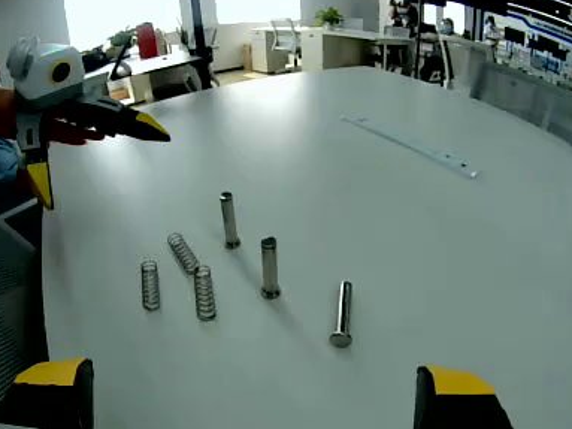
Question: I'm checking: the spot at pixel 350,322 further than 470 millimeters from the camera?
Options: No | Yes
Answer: No

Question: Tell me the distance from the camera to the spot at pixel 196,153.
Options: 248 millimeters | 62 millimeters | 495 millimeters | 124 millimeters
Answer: 495 millimeters

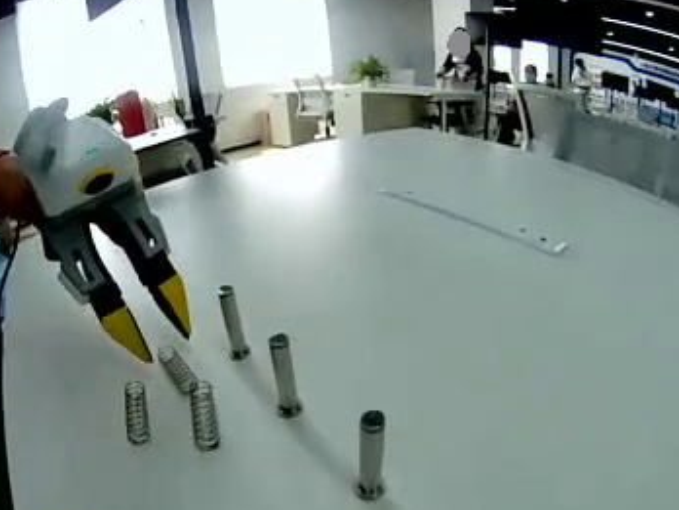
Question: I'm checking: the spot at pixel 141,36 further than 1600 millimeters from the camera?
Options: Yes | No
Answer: Yes

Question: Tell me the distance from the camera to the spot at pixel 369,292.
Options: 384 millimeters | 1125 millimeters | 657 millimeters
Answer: 384 millimeters

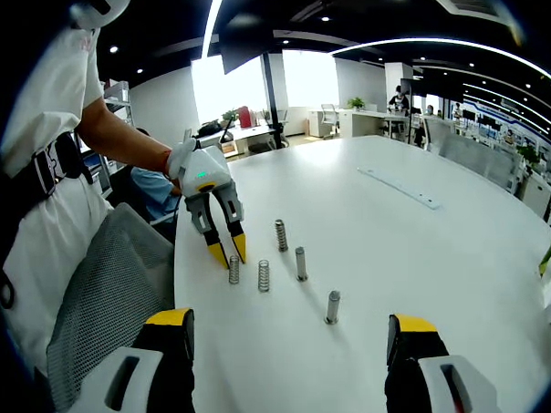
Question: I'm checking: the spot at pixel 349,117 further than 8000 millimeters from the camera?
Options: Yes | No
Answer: No

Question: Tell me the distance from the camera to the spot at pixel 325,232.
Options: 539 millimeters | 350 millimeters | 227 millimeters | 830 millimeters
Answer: 350 millimeters

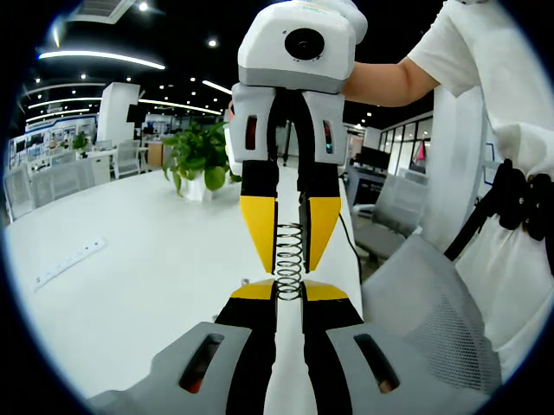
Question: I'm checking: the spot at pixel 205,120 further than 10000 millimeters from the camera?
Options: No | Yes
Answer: No

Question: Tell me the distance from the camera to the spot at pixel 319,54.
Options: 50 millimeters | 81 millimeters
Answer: 81 millimeters

